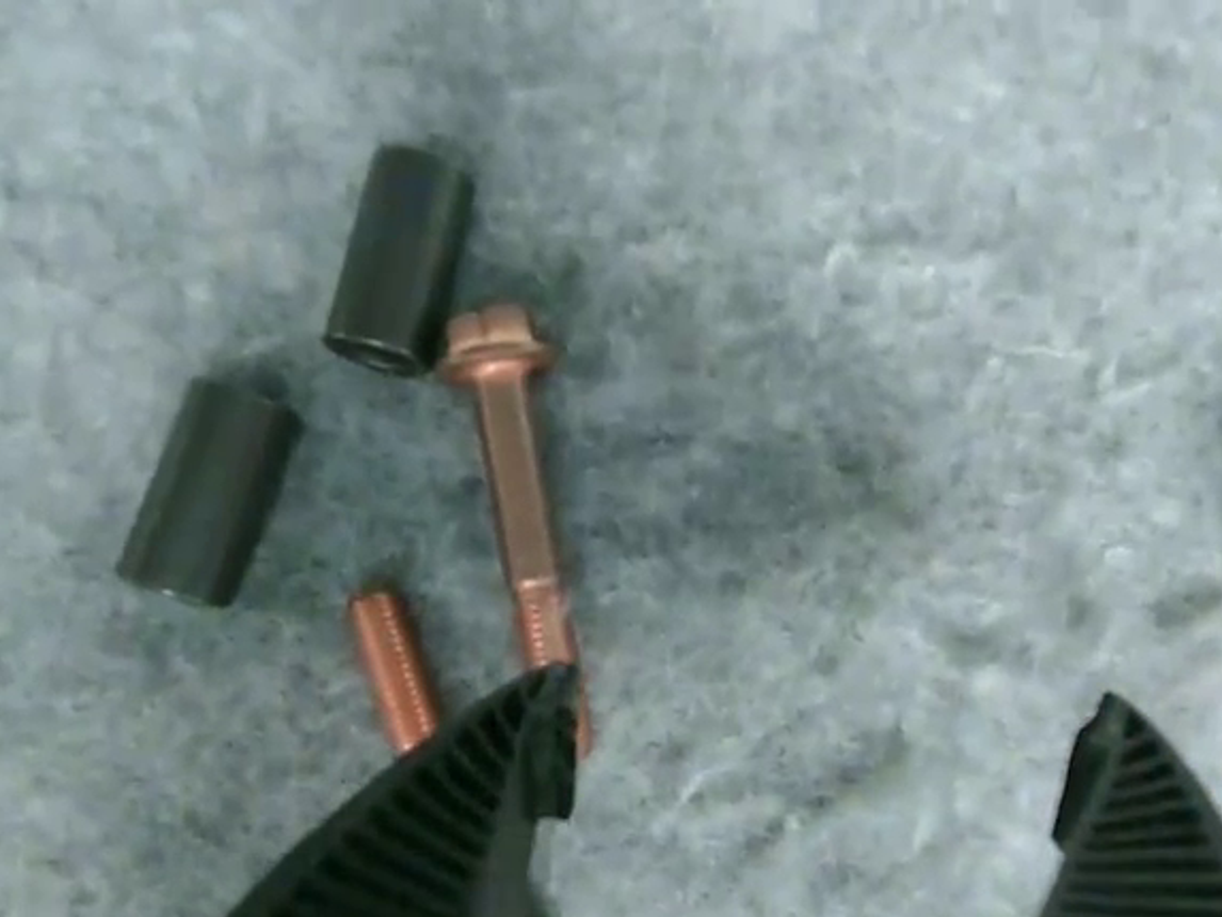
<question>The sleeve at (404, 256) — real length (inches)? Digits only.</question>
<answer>1.5</answer>
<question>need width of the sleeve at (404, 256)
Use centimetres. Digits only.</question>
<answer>1.8</answer>
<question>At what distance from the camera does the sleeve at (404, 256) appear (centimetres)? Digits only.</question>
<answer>15.6</answer>
